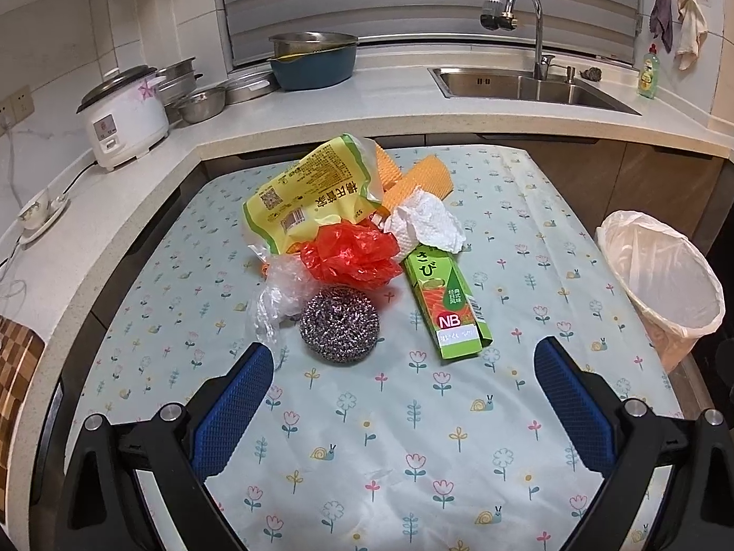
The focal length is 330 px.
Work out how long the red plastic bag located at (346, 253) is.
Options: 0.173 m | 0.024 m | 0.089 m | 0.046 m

0.089 m

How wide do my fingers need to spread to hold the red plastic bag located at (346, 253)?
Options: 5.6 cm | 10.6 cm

5.6 cm

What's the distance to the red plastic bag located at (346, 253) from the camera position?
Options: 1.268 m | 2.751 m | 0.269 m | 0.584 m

0.269 m

